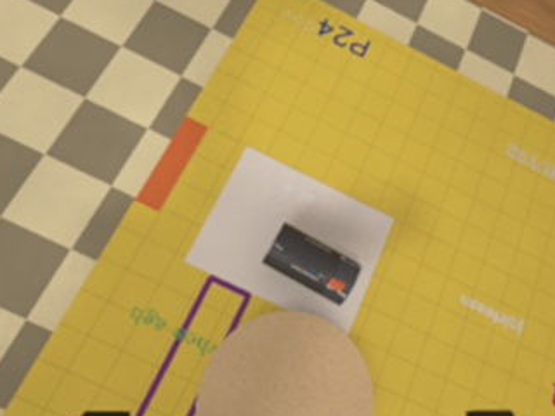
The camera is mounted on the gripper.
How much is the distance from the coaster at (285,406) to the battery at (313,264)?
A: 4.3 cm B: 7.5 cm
B
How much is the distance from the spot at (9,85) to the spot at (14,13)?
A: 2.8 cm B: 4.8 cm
B
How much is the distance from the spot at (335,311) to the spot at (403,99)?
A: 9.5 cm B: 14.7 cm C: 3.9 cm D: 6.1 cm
B
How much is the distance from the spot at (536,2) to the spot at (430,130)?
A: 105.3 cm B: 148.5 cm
A
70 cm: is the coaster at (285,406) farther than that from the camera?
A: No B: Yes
A
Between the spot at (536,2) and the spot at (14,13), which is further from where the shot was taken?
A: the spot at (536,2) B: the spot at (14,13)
A
